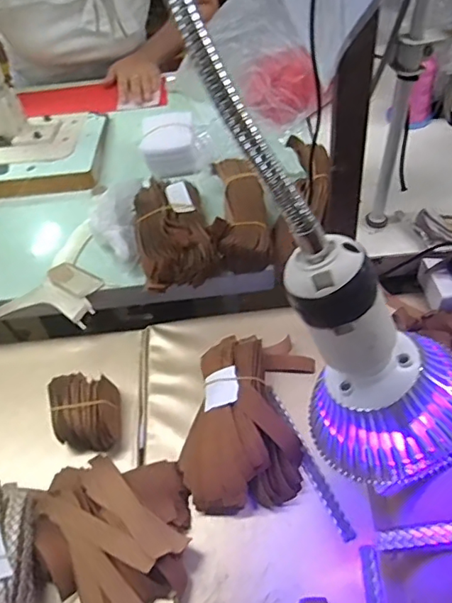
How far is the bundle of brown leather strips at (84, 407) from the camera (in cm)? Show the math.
Opposite edges: (82, 373), (82, 452)
True span ~ 8.1 cm
Span in pixels = 452 - 373 = 79 px
Focal length ~ 520 px
Distance = focal length * true span / span in pixels = 520 * 8.1 / 79 = 53.3 cm
